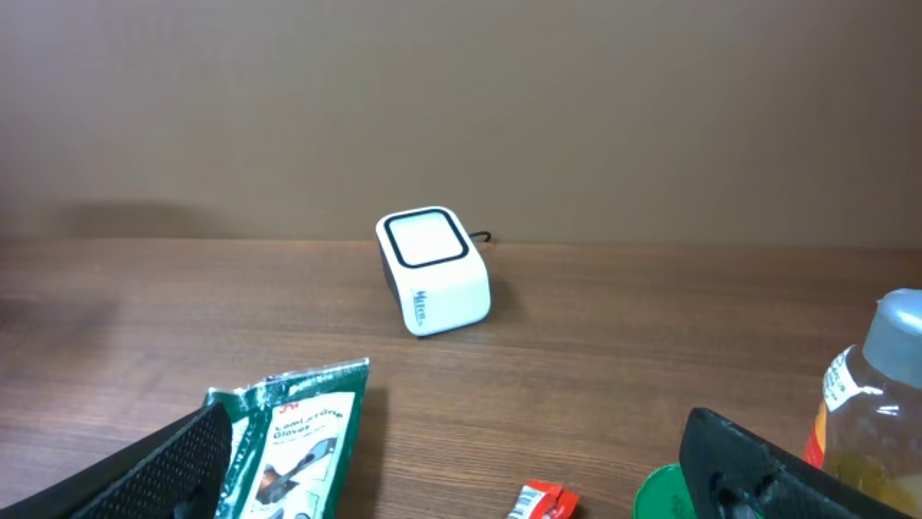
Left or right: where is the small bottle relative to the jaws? Right.
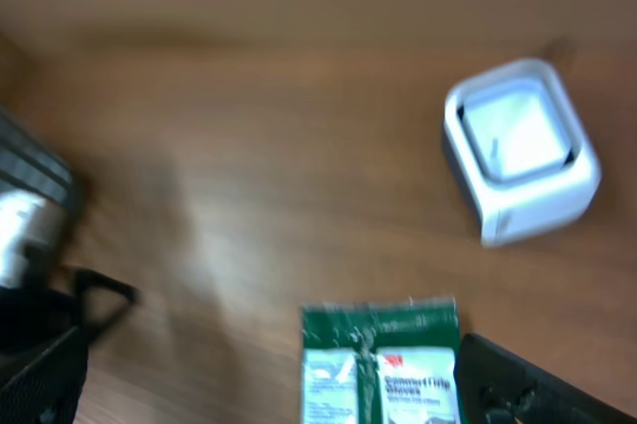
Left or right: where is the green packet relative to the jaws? Right.
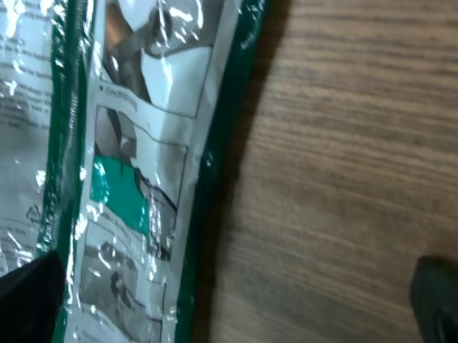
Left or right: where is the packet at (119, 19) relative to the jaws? Left.
